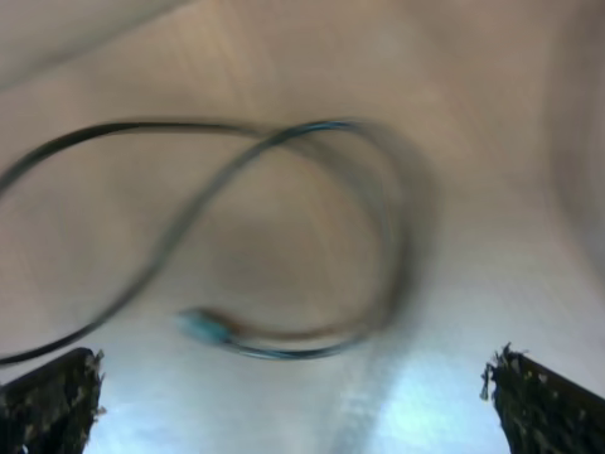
1. Quick one: lateral offset from the jaws to the blue-tipped plug @ column 203, row 327, in centimetres? Round it.
6 cm to the left
2. In the direction the gripper is pointing, how far off is the blue-tipped plug @ column 203, row 327, in centimetres? Round it.
12 cm
